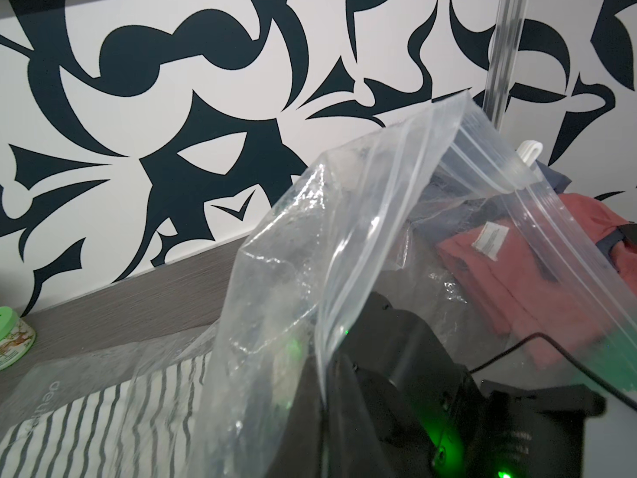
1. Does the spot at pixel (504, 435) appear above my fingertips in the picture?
No.
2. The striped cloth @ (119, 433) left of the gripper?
Yes.
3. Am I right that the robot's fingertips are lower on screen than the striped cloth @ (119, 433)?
No.
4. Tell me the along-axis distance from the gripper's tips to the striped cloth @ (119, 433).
Around 12 cm to go.
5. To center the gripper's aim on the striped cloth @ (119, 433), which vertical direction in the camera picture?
The answer is down.
